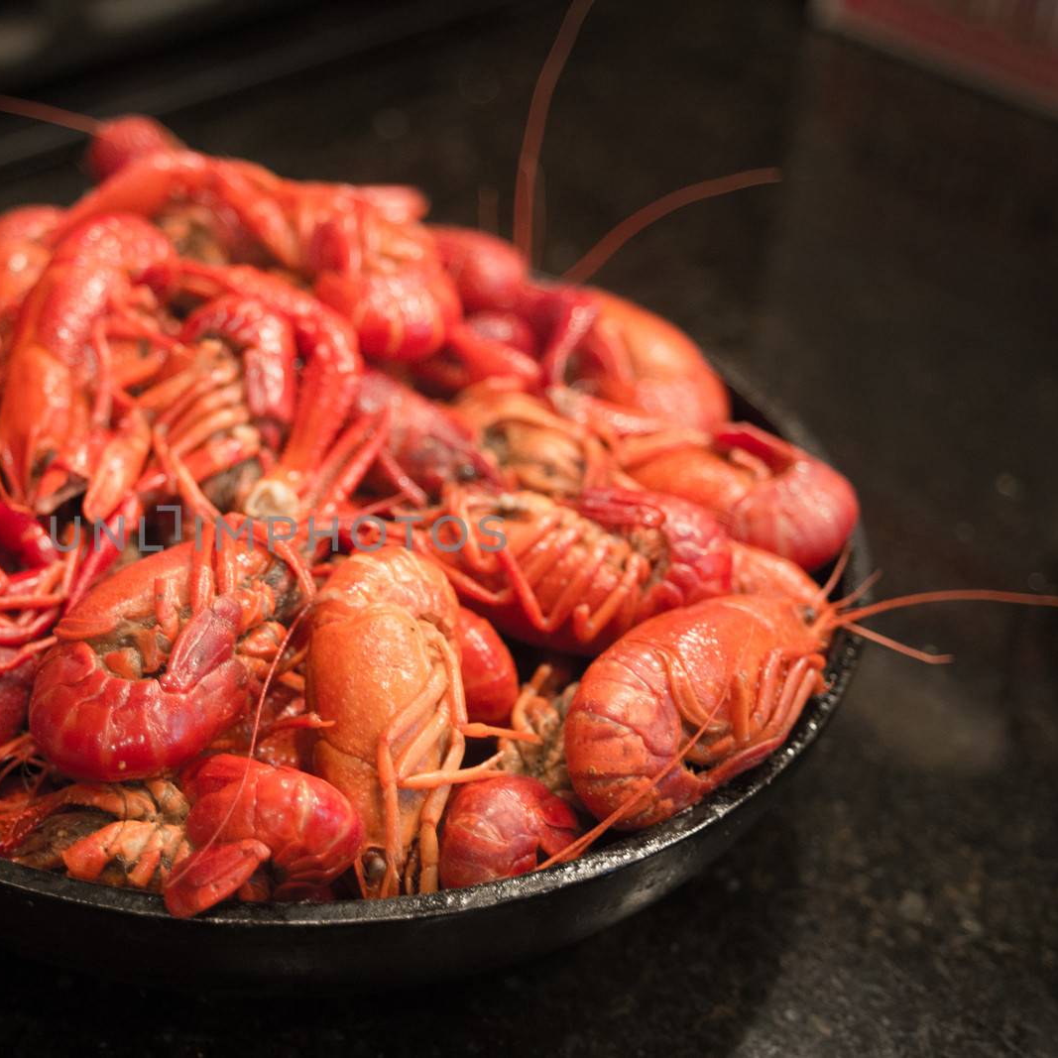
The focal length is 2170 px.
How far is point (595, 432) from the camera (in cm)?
50.5
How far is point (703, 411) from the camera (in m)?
0.52
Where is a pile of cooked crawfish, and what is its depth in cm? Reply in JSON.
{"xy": [258, 546], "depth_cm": 44.4}
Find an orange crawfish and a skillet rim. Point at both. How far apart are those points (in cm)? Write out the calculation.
Orange crawfish: pixel (390, 708), depth ≈ 42.1 cm
Skillet rim: pixel (283, 915), depth ≈ 38.9 cm
Difference in the image plane ≈ 4.0 cm
Depth difference = 42.1 - 38.9 = 3.2 cm
Straight-line distance = √(difference in the image plane² + depth difference²) = √(4.0² + 3.2²) = 5.1 cm
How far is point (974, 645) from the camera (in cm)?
55.7
